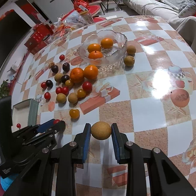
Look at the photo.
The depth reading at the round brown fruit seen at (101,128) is 107 mm.
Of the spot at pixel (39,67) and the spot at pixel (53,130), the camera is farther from the spot at pixel (39,67).
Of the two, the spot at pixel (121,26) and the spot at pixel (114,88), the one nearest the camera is the spot at pixel (114,88).
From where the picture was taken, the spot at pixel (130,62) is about 187 mm away.
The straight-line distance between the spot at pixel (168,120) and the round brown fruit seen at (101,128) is 131 mm.
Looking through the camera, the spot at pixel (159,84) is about 164 mm away.
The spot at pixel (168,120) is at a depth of 134 mm.
